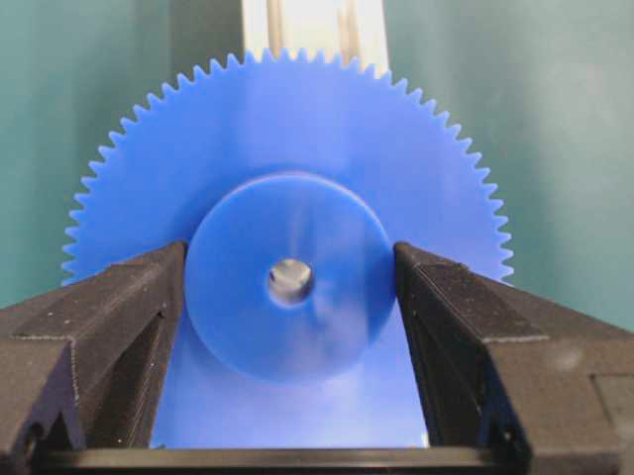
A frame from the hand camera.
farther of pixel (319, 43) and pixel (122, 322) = Pixel (319, 43)
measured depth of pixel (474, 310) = 11.2cm
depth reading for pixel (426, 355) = 13.8cm
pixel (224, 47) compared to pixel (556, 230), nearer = Pixel (556, 230)
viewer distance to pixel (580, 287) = 22.8cm
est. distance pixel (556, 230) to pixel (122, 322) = 17.5cm
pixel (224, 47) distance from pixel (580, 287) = 18.3cm
